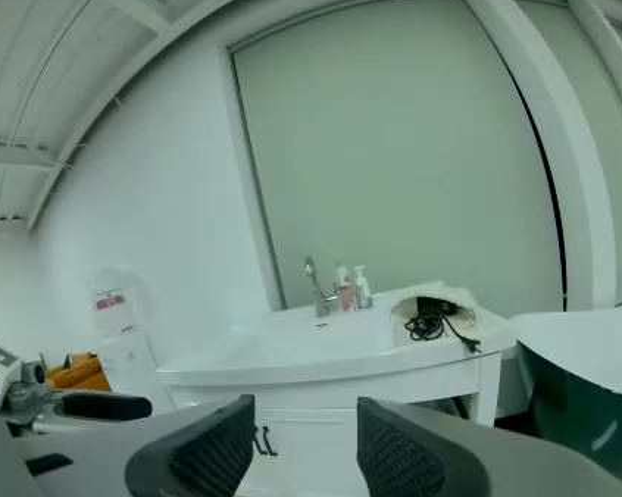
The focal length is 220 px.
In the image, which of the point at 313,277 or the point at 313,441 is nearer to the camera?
the point at 313,441

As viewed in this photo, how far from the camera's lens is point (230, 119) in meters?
1.083

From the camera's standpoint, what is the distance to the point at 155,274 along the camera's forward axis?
3.974ft

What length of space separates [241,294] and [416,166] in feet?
3.369

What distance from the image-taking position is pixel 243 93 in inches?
48.27

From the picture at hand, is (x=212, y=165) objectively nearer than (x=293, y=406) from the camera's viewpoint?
No

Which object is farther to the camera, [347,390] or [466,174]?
[466,174]

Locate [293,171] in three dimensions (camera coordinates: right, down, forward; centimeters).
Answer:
(-8.7, -39.7, 113.0)

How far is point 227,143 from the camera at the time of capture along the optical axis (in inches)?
41.74

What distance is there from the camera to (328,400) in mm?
456

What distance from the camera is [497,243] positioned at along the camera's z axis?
0.874m

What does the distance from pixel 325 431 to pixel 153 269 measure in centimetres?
133.5

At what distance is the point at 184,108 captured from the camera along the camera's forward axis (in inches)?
44.95

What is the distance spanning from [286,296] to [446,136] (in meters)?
1.120

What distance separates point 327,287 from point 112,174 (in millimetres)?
1805

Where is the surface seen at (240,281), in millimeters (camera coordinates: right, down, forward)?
(-343, 155, 1033)

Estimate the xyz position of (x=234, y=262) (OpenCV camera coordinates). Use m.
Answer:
(-0.371, 0.062, 1.041)

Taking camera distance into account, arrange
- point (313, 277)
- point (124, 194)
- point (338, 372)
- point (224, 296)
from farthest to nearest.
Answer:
1. point (124, 194)
2. point (224, 296)
3. point (313, 277)
4. point (338, 372)

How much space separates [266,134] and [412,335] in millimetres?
1189

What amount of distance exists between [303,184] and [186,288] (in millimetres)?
863

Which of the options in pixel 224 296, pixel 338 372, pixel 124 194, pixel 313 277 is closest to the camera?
pixel 338 372

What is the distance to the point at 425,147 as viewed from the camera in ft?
3.182

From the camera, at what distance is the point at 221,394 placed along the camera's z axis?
1.757 ft
